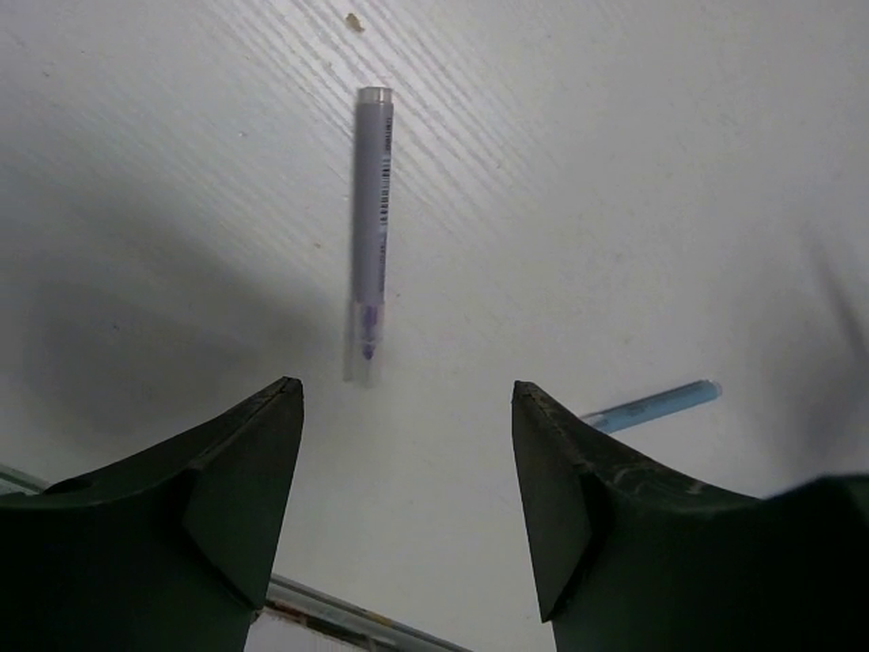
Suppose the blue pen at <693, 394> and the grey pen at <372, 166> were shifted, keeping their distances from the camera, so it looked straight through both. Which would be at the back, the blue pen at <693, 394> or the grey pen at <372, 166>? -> The blue pen
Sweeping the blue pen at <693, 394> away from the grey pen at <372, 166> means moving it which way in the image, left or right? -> Right
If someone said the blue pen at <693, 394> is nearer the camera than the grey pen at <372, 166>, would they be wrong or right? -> Wrong
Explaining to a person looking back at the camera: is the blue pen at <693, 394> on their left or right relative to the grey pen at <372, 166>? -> Left
